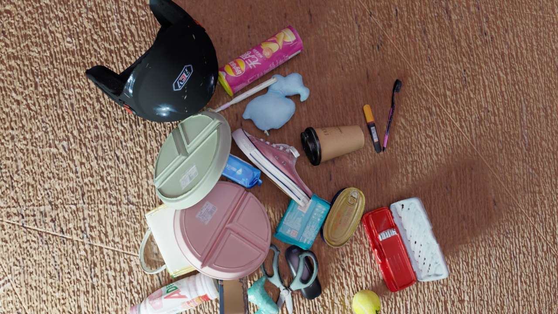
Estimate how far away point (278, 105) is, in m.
0.931
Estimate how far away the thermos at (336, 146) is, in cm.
94.7
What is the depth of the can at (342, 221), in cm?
95.2
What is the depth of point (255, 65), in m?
0.916
